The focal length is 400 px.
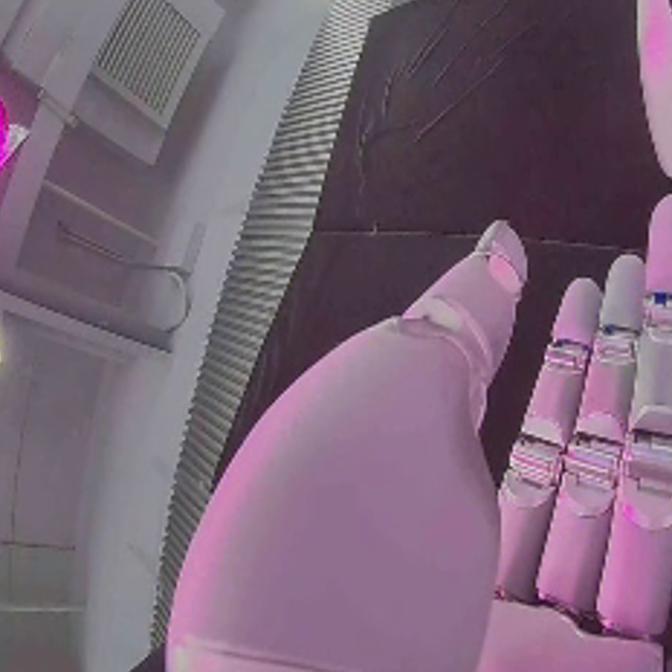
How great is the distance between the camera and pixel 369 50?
50.18 inches

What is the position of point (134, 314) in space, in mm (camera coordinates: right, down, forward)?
(-1004, -96, 1881)

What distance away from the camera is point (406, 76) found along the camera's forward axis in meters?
1.100

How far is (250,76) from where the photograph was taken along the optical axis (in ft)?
5.677

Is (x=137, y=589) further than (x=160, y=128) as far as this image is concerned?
No

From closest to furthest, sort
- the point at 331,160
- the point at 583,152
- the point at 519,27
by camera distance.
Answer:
the point at 583,152 → the point at 519,27 → the point at 331,160

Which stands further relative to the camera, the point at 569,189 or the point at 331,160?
the point at 331,160

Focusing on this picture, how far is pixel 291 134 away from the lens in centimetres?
144.9

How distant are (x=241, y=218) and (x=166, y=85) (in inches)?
33.05

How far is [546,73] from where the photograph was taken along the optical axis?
2.565ft

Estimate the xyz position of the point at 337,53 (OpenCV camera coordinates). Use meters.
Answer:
(-0.039, -0.873, 1.412)

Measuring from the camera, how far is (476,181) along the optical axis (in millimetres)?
839

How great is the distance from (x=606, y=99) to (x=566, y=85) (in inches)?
4.27

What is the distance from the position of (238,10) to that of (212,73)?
33.3 centimetres

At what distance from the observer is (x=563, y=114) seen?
72.6cm

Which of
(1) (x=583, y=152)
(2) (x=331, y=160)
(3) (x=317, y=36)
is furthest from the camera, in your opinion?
(3) (x=317, y=36)

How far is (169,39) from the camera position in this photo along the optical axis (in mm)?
1730

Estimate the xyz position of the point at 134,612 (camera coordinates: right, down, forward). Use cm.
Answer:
(-88.1, 85.5, 139.6)

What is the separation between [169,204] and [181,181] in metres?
0.105

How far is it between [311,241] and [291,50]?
3.077 ft

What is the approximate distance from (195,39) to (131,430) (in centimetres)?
149.2

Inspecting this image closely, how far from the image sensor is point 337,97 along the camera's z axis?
1.310m

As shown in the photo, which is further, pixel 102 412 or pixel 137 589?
pixel 102 412
